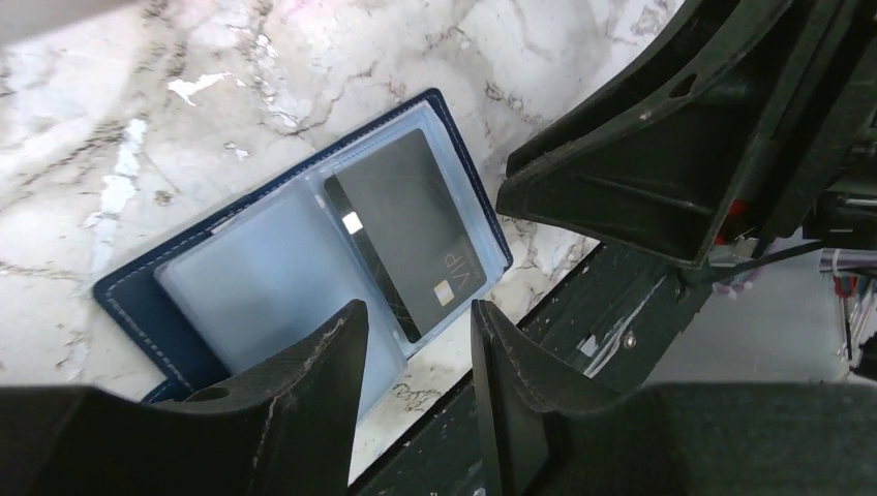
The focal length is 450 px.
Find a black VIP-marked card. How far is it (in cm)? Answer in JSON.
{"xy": [388, 193], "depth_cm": 19.2}
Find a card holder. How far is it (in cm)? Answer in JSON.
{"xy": [156, 293], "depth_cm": 14.9}
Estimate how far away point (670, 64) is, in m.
0.169
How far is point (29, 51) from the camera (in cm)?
13.0
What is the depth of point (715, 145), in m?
0.152
